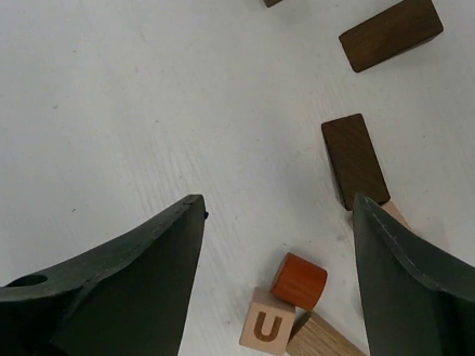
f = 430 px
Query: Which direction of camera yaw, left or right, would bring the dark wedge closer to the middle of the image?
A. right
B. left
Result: A.
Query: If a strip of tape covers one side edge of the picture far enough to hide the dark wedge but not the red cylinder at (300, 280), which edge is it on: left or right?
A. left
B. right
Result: B.
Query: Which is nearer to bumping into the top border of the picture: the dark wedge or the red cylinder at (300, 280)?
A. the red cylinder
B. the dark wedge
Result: B.
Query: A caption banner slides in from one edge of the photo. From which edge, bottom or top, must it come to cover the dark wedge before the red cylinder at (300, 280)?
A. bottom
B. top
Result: B.
